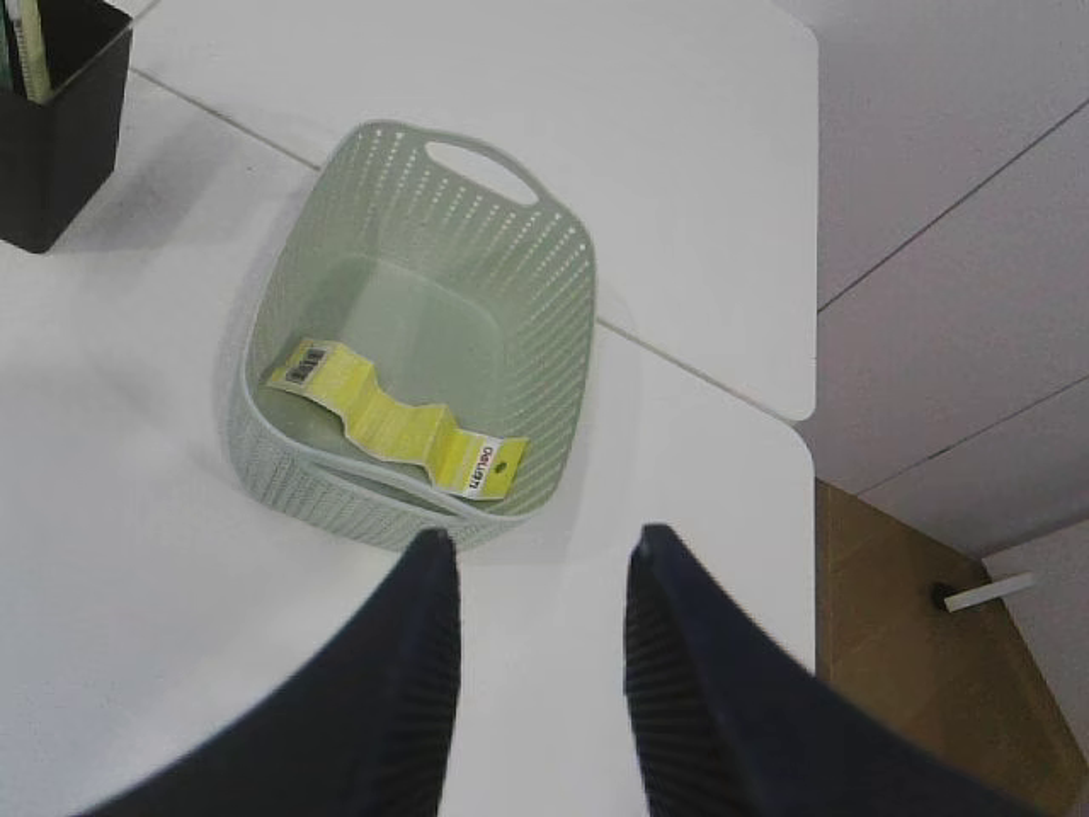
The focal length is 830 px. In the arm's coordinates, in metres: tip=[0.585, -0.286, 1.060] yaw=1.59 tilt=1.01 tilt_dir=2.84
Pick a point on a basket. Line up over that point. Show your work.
Basket: at (513, 256)
Spot straight below the gripper: (217, 744)
Offset right in the image ~ 0.120 m
Offset up in the image ~ 0.267 m
Image right, in the arm's axes = (cos(yaw), sin(yaw)) = (cos(1.59), sin(1.59)) = (-0.019, 1.000)
Image up, in the arm's axes = (-sin(yaw), cos(yaw)) = (-1.000, -0.019)
Move = offset right * image right + offset up * image up = 0.120 * (-0.019, 1.000) + 0.267 * (-1.000, -0.019) = (-0.269, 0.115) m
New position = tip + move = (0.585, -0.286) + (-0.269, 0.115) = (0.316, -0.171) m
Length of the move = sqrt((-0.269)**2 + 0.115**2) = 0.293 m
Already lined up (within 0.02 m)? 0.293 >= 0.02, so no
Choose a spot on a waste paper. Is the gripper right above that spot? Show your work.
Waste paper: at (395, 421)
Spot straight below the gripper: (217, 744)
Offset right in the image ~ 0.065 m
Offset up in the image ~ 0.160 m
Image right, in the arm's axes = (cos(yaw), sin(yaw)) = (cos(1.59), sin(1.59)) = (-0.019, 1.000)
Image up, in the arm's axes = (-sin(yaw), cos(yaw)) = (-1.000, -0.019)
Move = offset right * image right + offset up * image up = 0.065 * (-0.019, 1.000) + 0.160 * (-1.000, -0.019) = (-0.161, 0.062) m
New position = tip + move = (0.585, -0.286) + (-0.161, 0.062) = (0.424, -0.224) m
Length of the move = sqrt((-0.161)**2 + 0.062**2) = 0.173 m
Lined up (within 0.02 m)? 0.173 >= 0.02, so no
